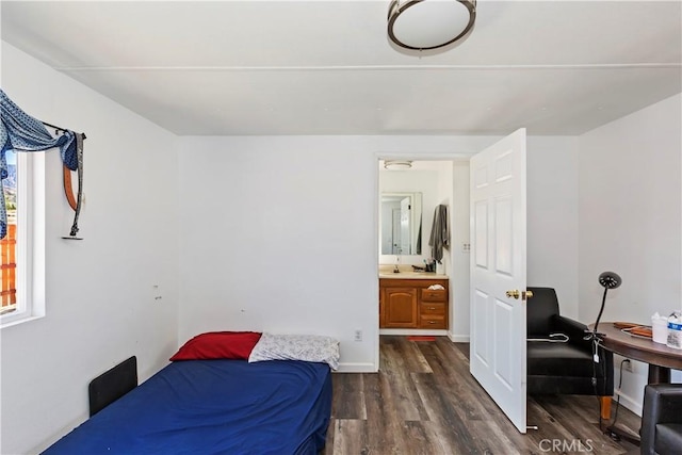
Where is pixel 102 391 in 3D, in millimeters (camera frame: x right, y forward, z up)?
(-1682, 2145, -1159)

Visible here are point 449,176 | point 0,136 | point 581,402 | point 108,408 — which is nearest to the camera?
point 0,136

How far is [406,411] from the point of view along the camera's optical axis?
2.48 m

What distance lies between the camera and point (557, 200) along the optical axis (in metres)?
3.20

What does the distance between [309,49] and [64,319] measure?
7.32 feet

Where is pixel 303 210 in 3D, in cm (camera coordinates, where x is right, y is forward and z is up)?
(-41, 325, 18)

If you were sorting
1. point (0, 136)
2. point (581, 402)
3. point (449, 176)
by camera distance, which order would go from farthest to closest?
1. point (449, 176)
2. point (581, 402)
3. point (0, 136)

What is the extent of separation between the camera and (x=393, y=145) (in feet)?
10.6

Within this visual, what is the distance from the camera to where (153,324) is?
284cm

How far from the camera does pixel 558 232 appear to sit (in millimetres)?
3195

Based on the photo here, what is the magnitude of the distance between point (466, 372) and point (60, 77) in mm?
4140

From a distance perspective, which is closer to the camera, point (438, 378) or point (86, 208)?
point (86, 208)

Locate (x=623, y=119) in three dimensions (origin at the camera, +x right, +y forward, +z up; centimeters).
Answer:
(244, 262, 93)

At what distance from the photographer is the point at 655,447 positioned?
5.11ft

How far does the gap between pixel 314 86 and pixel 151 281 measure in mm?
2270

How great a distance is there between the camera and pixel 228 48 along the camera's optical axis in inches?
65.0

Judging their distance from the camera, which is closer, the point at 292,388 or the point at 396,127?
the point at 292,388

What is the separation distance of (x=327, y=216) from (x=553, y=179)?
241 cm

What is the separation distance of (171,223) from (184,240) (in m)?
0.24

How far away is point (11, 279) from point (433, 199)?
467cm

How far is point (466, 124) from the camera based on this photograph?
283 centimetres

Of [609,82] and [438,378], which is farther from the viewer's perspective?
[438,378]

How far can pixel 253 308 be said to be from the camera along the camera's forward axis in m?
3.25
